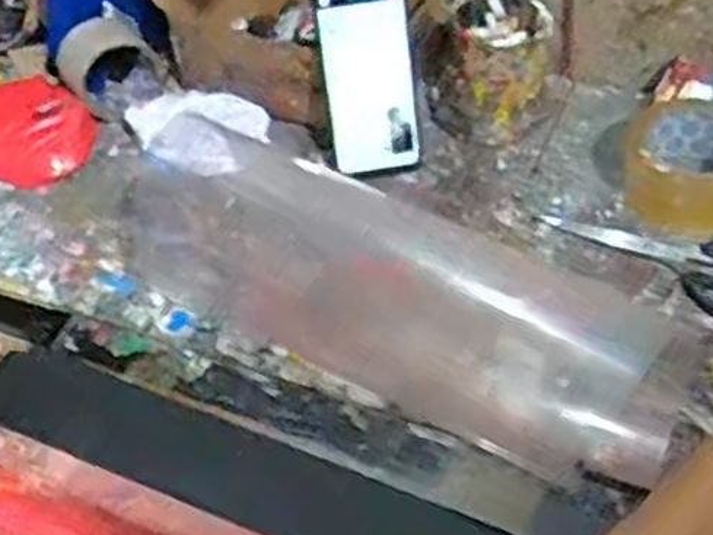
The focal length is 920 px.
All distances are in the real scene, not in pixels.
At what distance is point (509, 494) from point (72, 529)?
276 millimetres

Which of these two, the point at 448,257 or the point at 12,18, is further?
the point at 12,18

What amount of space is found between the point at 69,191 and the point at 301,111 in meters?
0.22

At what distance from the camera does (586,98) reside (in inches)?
33.91

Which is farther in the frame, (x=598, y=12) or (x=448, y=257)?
(x=598, y=12)

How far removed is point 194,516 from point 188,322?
189mm

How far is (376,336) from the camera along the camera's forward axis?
0.68 m

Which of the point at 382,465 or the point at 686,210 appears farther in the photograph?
the point at 686,210

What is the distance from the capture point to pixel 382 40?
2.421ft

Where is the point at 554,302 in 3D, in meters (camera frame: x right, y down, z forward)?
(0.116, 0.020, 0.537)

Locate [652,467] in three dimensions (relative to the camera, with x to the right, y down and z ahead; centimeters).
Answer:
(17.6, 11.9, 54.5)

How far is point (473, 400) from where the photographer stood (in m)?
0.63

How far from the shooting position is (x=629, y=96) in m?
0.83

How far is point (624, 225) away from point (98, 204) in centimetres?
43.7

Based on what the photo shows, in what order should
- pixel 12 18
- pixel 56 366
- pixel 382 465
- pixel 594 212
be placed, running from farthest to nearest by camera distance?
pixel 12 18 → pixel 594 212 → pixel 56 366 → pixel 382 465

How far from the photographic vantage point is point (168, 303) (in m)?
0.71

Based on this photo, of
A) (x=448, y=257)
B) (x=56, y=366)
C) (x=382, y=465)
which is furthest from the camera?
(x=56, y=366)

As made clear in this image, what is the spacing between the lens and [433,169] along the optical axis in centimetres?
79.3

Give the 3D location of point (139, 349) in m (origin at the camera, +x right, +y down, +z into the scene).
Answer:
(-0.161, 0.060, 0.683)

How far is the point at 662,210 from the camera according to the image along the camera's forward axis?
2.388ft

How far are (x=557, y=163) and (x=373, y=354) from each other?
9.62 inches

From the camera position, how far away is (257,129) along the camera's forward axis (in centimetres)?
81.5

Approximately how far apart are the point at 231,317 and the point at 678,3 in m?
0.46
